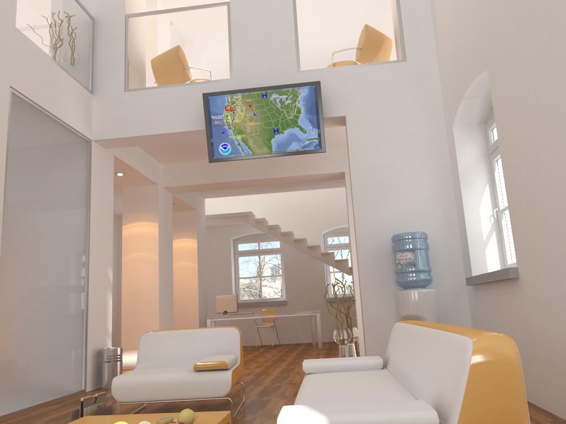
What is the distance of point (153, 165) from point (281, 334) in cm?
550

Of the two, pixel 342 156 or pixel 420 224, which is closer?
pixel 420 224

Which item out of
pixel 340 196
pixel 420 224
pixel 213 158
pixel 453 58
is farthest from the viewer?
pixel 340 196

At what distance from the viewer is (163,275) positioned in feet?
26.9

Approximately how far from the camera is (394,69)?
19.1ft

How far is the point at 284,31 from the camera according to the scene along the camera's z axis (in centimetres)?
609

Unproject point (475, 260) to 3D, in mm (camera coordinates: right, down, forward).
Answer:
(1968, 494, 5007)

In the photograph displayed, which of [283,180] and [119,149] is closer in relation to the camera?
[119,149]

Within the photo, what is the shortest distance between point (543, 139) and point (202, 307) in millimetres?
8389

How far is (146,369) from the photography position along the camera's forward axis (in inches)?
161

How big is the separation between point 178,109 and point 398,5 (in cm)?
297

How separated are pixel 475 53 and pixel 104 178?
15.1 feet

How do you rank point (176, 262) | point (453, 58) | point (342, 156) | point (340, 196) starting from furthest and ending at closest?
point (340, 196), point (176, 262), point (342, 156), point (453, 58)

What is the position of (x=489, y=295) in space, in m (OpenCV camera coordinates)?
(1.88, 0.76, 4.44)

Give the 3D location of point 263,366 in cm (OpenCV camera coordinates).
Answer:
(-27, 222, 703)

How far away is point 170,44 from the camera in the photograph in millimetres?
6268

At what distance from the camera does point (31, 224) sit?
480 centimetres

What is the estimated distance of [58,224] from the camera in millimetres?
5274

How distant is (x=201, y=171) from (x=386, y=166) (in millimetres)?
3865

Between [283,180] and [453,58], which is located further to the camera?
[283,180]

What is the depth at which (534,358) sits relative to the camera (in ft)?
11.5

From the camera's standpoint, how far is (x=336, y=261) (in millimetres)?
11072

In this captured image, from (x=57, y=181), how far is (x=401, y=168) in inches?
150
